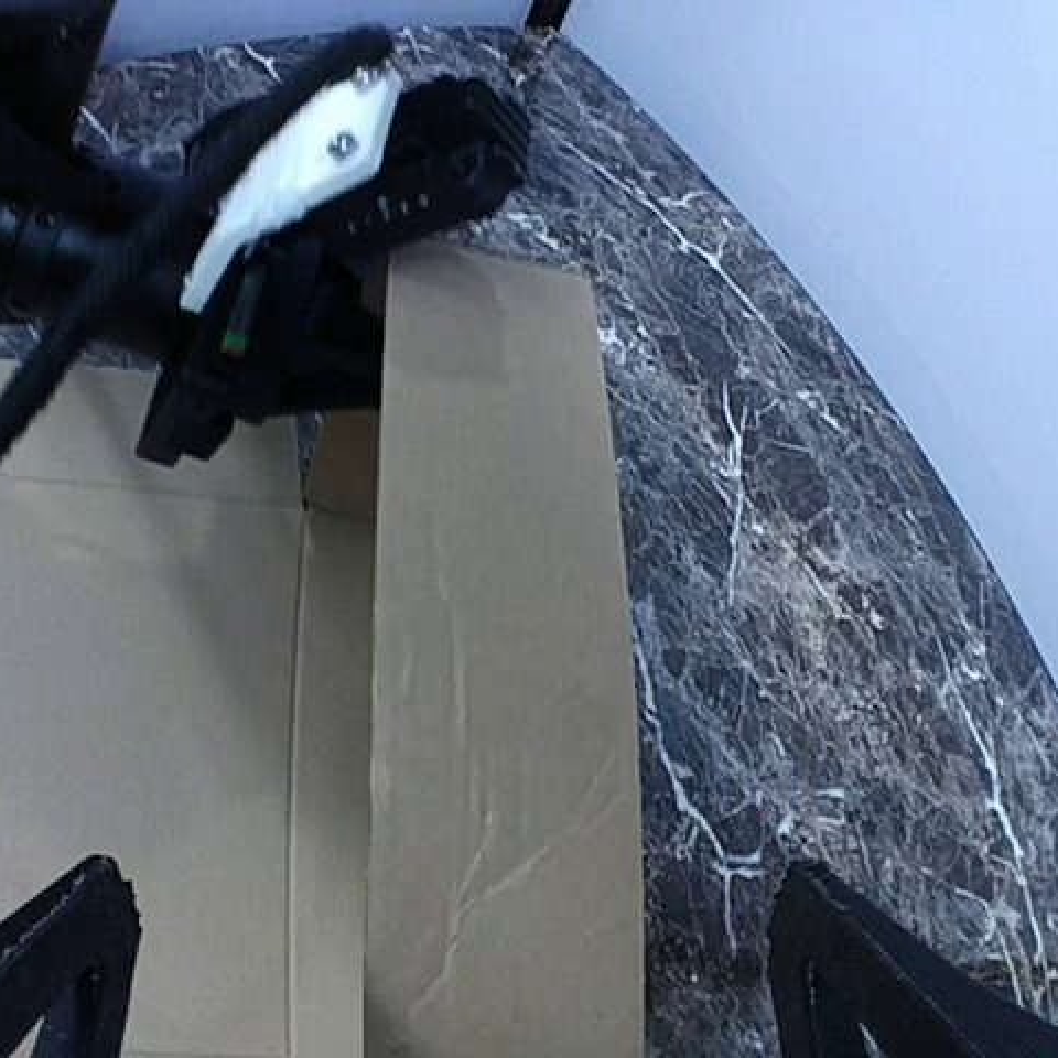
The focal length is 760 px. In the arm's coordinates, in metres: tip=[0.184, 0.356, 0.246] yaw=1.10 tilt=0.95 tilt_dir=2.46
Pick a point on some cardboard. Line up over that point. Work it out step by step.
Cardboard: pixel (338, 717)
Going straight down, the gripper lands at: (395, 908)
Offset right in the image ≈ 0.010 m (as if seen from straight overhead; perspective puts the point's pixel left of the landing spot)
Offset up in the image ≈ 0.078 m
Image right, in the arm's axes = (cos(yaw), sin(yaw)) = (cos(1.10), sin(1.10)) = (0.454, 0.891)
Image up, in the arm's axes = (-sin(yaw), cos(yaw)) = (-0.891, 0.454)
Move = offset right * image right + offset up * image up = 0.010 * (0.454, 0.891) + 0.078 * (-0.891, 0.454) = (-0.065, 0.044) m
New position = tip + move = (0.184, 0.356) + (-0.065, 0.044) = (0.119, 0.400) m
Length of the move = sqrt((-0.065)^2 + 0.044^2) = 0.078 m
Lined up already (within 0.02 m)? 0.078 >= 0.02, so no
